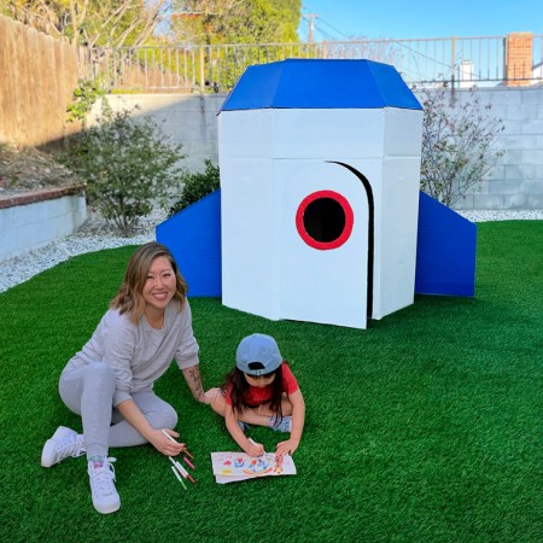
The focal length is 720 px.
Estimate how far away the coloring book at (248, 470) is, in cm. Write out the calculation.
Edge pixels: (212, 467), (296, 467)
Actual size ≈ 35.3 cm
Size in pixels = 296 − 212 = 84 px
Depth = focal length × actual size ÷ size in pixels = 720 × 35.3 ÷ 84 = 302.6 cm
